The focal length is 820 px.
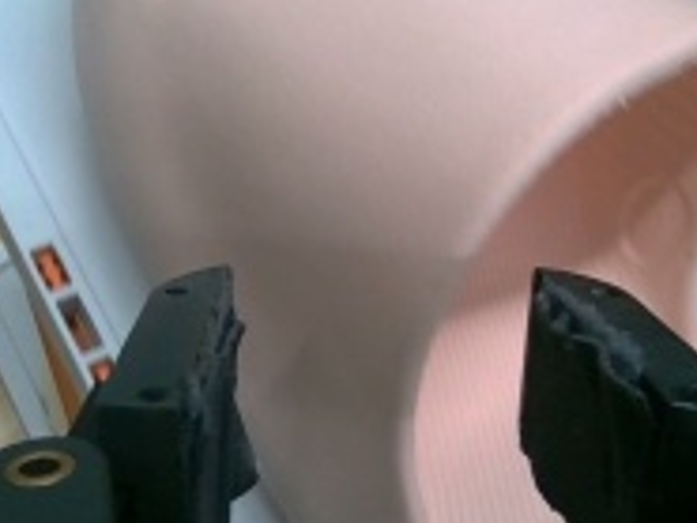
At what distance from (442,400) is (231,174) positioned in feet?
0.216

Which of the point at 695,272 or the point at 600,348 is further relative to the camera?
the point at 695,272

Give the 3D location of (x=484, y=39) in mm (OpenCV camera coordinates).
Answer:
(21, -35, 135)

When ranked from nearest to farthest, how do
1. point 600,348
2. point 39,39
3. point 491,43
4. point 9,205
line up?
point 600,348
point 491,43
point 9,205
point 39,39

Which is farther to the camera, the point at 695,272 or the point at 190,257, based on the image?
the point at 695,272

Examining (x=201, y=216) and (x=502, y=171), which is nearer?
(x=502, y=171)

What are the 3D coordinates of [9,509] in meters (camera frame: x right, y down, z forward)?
(-0.028, 0.020, 0.064)

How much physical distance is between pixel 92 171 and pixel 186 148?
35mm

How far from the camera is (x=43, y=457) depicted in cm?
7.1

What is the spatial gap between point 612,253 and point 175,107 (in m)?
0.098

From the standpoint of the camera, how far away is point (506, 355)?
178 millimetres

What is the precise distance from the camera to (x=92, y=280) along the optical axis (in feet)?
0.532

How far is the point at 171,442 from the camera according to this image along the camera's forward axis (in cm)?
7.3

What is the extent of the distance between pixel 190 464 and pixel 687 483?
47 millimetres

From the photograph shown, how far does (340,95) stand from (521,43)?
0.030 m

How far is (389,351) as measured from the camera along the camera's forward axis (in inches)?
4.27

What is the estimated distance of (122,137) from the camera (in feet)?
0.520

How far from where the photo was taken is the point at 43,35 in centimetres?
18.7

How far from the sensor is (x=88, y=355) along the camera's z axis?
0.507ft

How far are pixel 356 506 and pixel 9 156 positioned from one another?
10.2 centimetres

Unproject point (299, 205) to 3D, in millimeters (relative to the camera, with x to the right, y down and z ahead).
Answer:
(-8, -9, 129)

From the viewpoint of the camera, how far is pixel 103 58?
16.0 cm

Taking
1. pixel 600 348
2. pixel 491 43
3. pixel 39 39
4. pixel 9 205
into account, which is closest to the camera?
pixel 600 348
